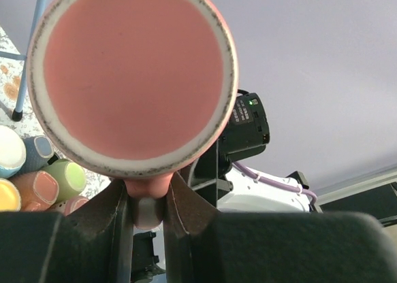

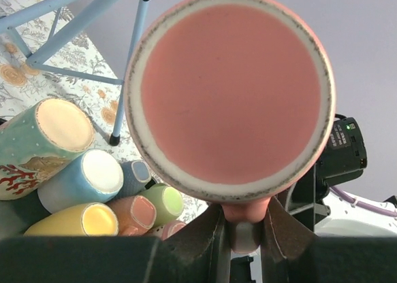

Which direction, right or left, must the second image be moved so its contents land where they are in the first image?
Left.
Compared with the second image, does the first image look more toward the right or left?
Right.
